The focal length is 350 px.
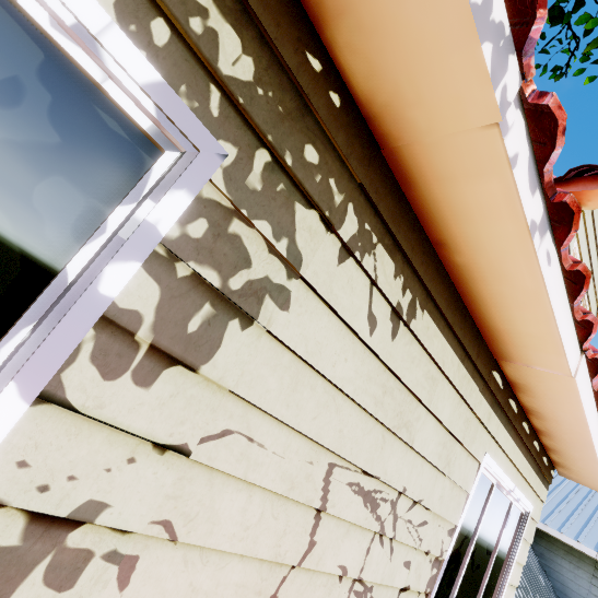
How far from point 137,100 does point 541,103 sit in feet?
4.60

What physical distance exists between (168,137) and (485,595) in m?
4.86

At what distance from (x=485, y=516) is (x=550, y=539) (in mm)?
13809

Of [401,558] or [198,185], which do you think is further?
[401,558]

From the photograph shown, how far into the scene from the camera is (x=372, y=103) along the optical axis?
139 cm

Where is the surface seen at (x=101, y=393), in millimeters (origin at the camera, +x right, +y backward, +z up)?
(-545, -947, -258)

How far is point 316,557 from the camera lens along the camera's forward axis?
1647 mm

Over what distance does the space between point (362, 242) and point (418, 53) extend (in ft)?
2.27

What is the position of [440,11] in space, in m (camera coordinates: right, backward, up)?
(0.40, -1.02, 0.83)

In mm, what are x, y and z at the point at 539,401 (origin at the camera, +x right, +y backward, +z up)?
(2025, -3003, -868)

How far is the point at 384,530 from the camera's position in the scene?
2008 mm

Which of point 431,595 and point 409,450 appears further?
point 431,595

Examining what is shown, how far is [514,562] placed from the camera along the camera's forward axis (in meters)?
3.85

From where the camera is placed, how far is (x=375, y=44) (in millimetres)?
1190

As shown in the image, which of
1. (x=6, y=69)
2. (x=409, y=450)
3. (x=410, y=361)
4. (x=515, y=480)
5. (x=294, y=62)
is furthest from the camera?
(x=515, y=480)

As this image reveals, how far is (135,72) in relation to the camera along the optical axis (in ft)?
2.94

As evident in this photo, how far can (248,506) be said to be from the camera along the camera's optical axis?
1.35 m

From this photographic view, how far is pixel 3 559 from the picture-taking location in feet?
2.81

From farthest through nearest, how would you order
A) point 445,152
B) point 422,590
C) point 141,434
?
point 422,590 > point 445,152 > point 141,434

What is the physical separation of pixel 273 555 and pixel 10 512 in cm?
102

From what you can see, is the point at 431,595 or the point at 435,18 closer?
the point at 435,18

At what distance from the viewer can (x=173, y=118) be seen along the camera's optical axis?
971mm

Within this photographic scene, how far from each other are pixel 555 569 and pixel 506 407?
1445 centimetres
